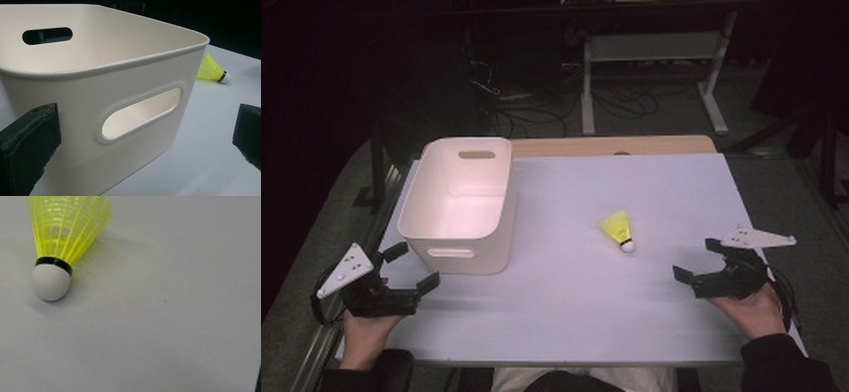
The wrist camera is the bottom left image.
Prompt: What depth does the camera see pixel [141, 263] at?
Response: It's 0.24 m away.

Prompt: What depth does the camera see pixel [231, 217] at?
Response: It's 0.29 m away.

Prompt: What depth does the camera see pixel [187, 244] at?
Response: It's 0.26 m away.

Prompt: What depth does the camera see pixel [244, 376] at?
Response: It's 0.18 m away.

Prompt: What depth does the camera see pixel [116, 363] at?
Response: It's 0.18 m away.

